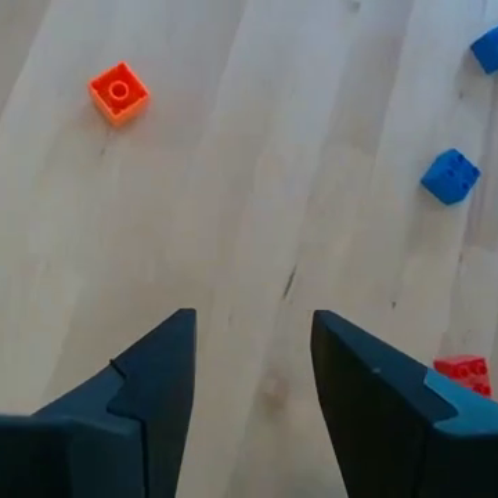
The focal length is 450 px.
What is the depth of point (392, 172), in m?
0.378
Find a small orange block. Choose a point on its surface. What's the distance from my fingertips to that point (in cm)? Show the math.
Where the fingertips would meet: pixel (251, 331), depth ≈ 11.0 cm
Small orange block: pixel (118, 90), depth ≈ 32.5 cm
Ahead = object depth - fingertip depth = 32.5 - 11.0 = 21.5 cm
Right of the fingertips ≈ -7.7 cm
Down from the fingertips ≈ -13.7 cm
Straight-line distance = sqrt(ahead^2 + right^2 + down^2) = sqrt(21.5^2 + (-7.7)^2 + (-13.7)^2) = 26.6 cm
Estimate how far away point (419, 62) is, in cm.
39.8
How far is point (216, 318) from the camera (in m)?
0.333
